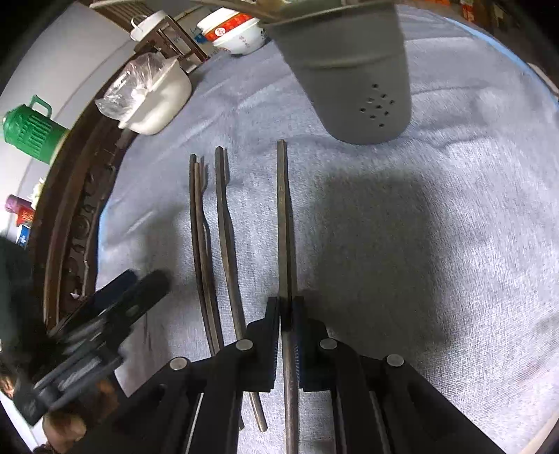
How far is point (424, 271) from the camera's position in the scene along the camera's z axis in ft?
0.385

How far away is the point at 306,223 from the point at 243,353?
0.107 meters

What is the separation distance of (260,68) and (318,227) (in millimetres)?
319

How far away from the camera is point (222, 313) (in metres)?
0.185

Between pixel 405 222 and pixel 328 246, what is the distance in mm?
58

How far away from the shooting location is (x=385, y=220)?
0.450ft

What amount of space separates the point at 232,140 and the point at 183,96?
0.237 meters

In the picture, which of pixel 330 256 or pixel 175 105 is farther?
pixel 175 105

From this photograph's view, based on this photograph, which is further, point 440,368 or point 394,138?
point 394,138

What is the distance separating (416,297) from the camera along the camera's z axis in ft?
0.381

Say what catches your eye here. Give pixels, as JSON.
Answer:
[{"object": "grey utensil holder", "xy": [353, 77]}, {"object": "green jug", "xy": [31, 129]}]

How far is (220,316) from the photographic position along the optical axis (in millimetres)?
185

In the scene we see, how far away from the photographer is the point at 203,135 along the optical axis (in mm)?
275

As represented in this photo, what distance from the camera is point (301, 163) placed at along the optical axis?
179 millimetres

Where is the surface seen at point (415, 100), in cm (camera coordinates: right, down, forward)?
(12.6, -13.9, 14.0)

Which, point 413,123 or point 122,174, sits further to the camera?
point 122,174

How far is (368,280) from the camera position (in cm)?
13.2

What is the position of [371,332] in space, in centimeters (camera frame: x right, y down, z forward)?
(5.8, 5.6, 12.3)
